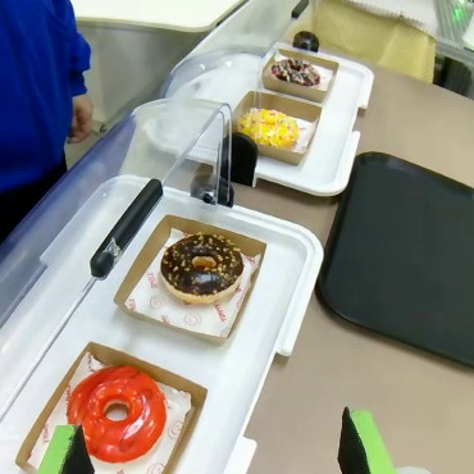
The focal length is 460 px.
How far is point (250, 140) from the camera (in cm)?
59.8
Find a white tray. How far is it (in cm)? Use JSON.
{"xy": [322, 173], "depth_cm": 65.4}
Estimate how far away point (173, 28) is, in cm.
102.2
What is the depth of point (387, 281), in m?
0.542
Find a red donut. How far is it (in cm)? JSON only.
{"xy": [128, 438], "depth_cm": 39.2}
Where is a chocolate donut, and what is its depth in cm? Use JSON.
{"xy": [201, 265], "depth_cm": 52.0}
